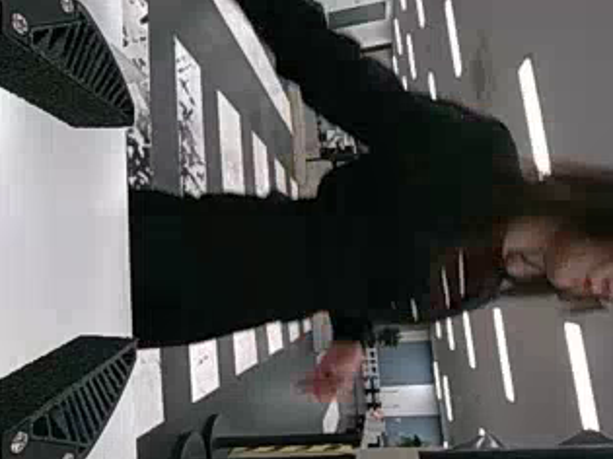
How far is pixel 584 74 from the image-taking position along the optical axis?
3116mm

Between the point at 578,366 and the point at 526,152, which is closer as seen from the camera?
the point at 578,366

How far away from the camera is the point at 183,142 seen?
2655 mm

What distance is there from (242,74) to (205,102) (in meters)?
1.233

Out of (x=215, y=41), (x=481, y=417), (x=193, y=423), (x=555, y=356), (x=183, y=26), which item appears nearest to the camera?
(x=193, y=423)

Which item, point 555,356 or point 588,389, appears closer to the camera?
point 588,389

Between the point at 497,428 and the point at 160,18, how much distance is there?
7315mm

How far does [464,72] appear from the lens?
20.884 feet

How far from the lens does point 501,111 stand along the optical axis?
5.018m

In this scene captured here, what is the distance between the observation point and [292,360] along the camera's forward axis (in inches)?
192.81

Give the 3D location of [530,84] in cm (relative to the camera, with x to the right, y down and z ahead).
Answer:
(206.3, -134.1, 397.0)

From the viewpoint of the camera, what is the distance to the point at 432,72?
27.822ft

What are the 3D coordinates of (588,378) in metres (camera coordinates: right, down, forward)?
(2.279, 1.207, 3.490)

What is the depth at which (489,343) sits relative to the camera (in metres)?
6.778

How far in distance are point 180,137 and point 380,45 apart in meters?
13.992

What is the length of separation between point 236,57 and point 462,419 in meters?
9.478

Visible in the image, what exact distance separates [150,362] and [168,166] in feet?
3.561

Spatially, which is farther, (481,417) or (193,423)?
(481,417)

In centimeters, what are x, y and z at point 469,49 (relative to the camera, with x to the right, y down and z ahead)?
(226.8, -250.9, 595.3)

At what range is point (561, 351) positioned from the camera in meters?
4.049

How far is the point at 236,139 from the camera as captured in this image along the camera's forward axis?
12.397 ft

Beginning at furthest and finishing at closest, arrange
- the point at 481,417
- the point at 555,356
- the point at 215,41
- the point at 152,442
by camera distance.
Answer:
1. the point at 481,417
2. the point at 555,356
3. the point at 215,41
4. the point at 152,442

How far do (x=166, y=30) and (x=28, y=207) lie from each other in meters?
2.534
